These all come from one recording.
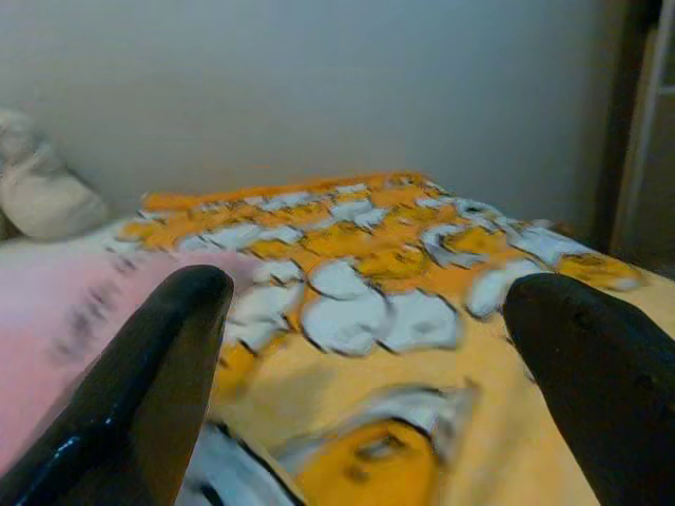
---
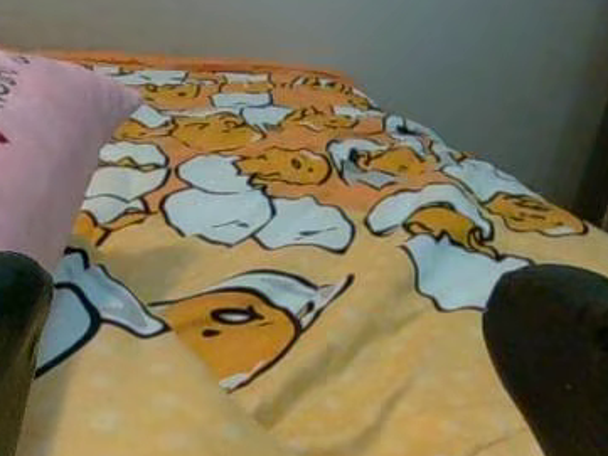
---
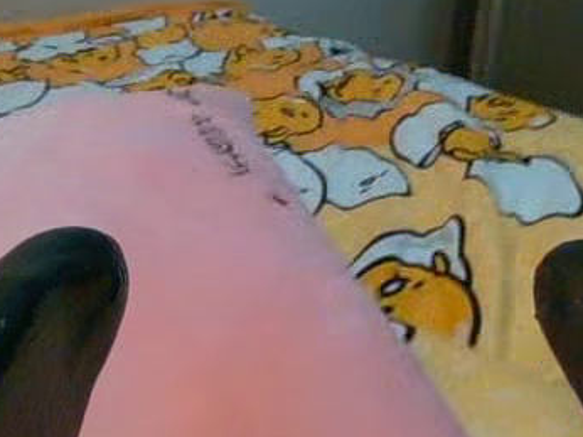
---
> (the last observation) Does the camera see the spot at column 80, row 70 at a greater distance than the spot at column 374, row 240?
yes
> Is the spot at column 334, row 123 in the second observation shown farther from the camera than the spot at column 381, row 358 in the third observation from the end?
yes
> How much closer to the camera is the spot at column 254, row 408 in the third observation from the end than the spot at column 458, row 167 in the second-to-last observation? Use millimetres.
462 millimeters
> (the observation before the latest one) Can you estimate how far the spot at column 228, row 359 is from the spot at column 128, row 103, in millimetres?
191 millimeters
